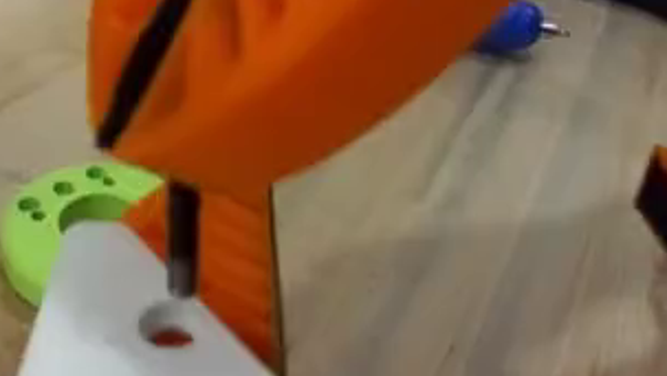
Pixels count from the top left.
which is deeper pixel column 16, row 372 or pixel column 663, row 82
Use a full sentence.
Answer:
Comparing pixel column 16, row 372 with pixel column 663, row 82, the object at greater depth is pixel column 663, row 82.
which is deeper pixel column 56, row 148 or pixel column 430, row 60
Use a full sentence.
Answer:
Comparing pixel column 56, row 148 with pixel column 430, row 60, the object at greater depth is pixel column 56, row 148.
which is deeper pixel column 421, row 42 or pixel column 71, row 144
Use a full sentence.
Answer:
Comparing pixel column 421, row 42 with pixel column 71, row 144, the object at greater depth is pixel column 71, row 144.
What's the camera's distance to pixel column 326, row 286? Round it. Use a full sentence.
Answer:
Relative to the camera, pixel column 326, row 286 sits at a depth of 0.39 m.
